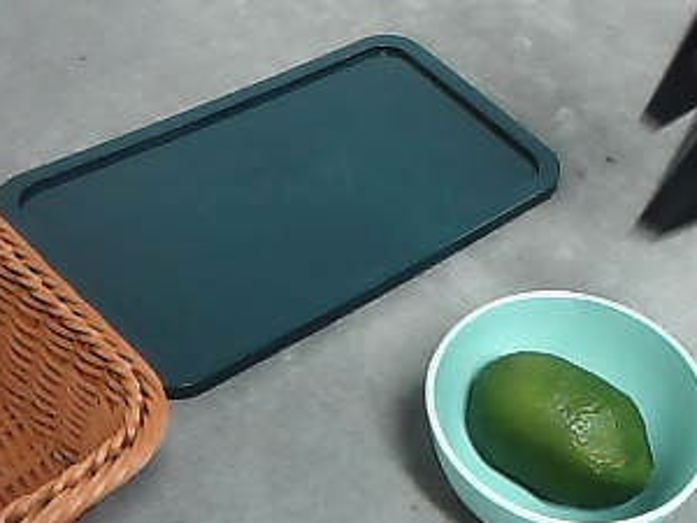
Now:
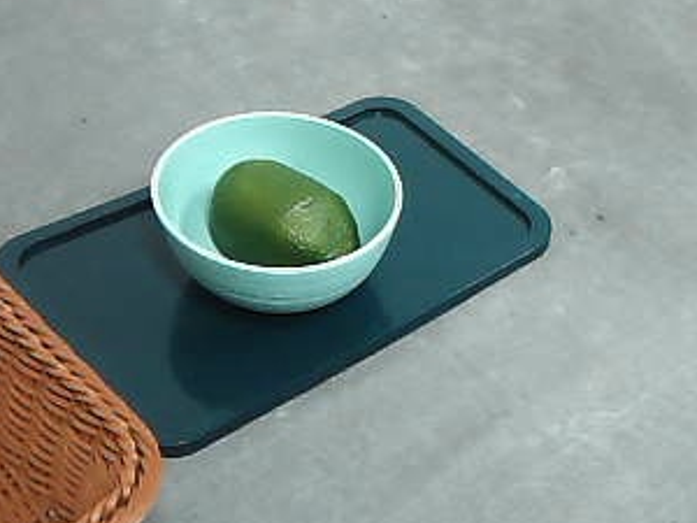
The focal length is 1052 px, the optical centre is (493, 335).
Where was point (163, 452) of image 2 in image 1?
[168, 393]
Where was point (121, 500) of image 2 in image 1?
[127, 441]
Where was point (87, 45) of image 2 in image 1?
out of view
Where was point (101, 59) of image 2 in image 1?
out of view
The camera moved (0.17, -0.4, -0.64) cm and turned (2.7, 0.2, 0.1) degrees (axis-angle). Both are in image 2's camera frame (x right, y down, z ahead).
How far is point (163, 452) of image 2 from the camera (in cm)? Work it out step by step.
Same point in image 1: (168, 393)
Lens distortion: small
Without the rotation = (168, 393) rotated by (-2.7, -0.2, -0.1) degrees = (163, 444)
Shift in y = 444 − 452 = -8 px, too small to triangulate
Estimated depth ≈ 47.2 cm
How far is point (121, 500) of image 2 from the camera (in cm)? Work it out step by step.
Same point in image 1: (127, 441)
Lens distortion: small
Without the rotation = (127, 441) rotated by (-2.7, -0.2, -0.1) degrees = (121, 492)
Shift in y = 492 − 500 = -8 px, too small to triangulate
Estimated depth ≈ 38.6 cm
